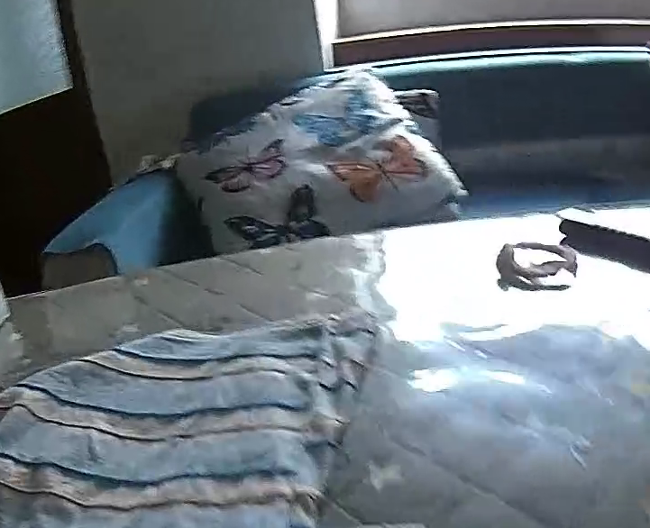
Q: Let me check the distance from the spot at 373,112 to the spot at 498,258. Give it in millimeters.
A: 1295
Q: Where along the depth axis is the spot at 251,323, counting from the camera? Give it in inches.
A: 22
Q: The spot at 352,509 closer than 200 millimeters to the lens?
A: No
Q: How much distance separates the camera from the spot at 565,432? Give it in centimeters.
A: 34
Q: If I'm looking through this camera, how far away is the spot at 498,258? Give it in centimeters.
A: 56
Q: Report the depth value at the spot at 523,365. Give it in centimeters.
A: 42
